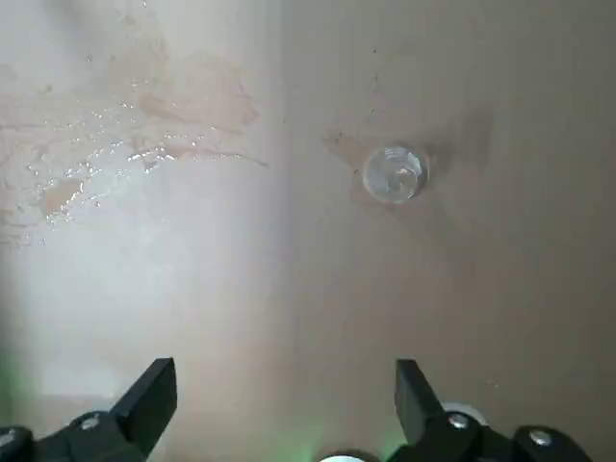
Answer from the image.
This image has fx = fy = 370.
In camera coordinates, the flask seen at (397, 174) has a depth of 55.5 centimetres.
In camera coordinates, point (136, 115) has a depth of 59.2 centimetres.
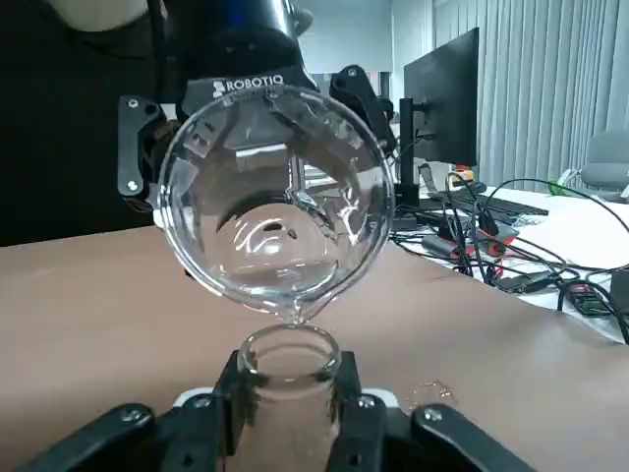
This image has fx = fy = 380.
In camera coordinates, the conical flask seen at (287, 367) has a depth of 13.9 centimetres.
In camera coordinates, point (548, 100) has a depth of 360.5 centimetres.
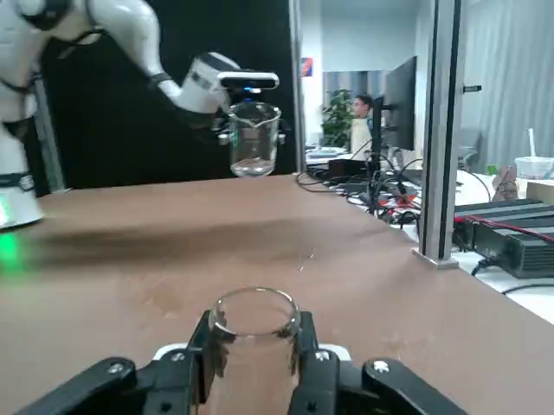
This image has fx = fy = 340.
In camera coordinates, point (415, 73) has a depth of 112.3 centimetres.
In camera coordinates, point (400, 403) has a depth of 8.7 centimetres.
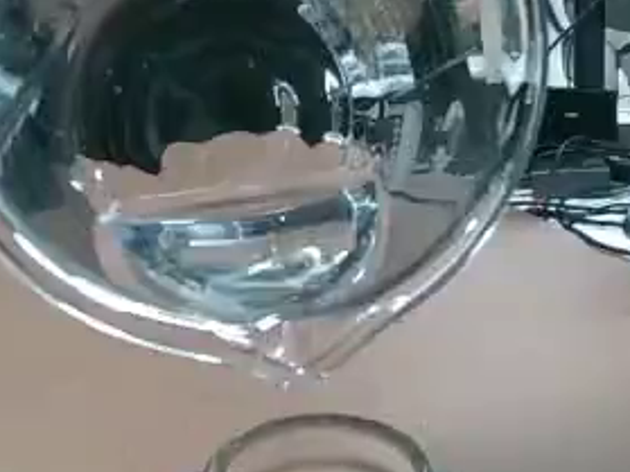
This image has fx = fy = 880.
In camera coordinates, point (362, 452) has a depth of 14.9 centimetres.
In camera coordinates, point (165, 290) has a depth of 17.2 centimetres.
